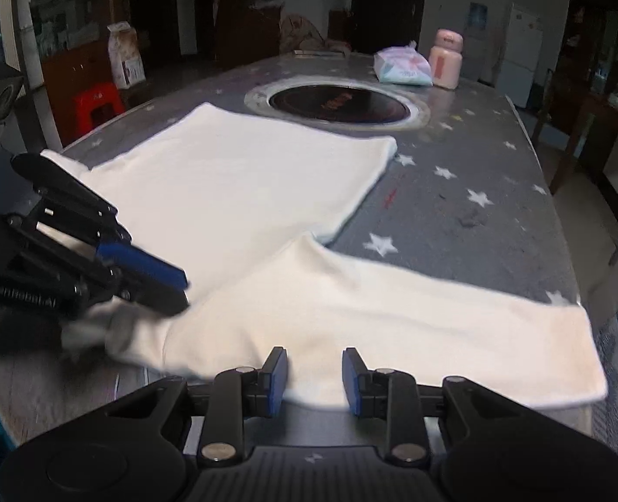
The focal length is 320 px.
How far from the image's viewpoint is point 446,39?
1.939ft

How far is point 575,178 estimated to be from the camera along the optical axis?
1.999m

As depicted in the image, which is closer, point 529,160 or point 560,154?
point 529,160

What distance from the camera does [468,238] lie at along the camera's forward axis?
0.832 feet

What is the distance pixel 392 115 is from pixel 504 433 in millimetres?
503

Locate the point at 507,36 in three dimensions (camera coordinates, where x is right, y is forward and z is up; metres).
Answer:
(2.447, 2.814, 2.767)

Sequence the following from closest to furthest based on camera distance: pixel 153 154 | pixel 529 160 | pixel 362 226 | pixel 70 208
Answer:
pixel 70 208, pixel 362 226, pixel 153 154, pixel 529 160

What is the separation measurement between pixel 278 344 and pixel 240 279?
50mm

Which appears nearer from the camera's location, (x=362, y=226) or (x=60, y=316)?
(x=60, y=316)

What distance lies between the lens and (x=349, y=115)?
0.462 m

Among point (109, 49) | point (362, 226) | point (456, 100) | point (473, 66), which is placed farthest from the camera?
point (473, 66)

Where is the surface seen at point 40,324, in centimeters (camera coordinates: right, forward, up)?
(-19.7, 17.2, -4.8)

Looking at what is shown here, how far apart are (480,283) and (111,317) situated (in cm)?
25.8

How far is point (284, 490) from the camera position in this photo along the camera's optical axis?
42 mm

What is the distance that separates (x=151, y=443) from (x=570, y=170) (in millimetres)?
3200

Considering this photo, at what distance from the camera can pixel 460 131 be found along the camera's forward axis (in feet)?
1.466

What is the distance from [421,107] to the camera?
20.43 inches

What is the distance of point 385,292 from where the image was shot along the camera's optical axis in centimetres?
19.8

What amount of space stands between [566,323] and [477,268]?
84 millimetres

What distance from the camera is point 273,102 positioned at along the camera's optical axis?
19.68 inches

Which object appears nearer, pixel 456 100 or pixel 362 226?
pixel 362 226

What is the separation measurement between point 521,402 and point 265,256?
187mm

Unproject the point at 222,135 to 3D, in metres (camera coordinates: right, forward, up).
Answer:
(-0.104, 0.368, 0.142)
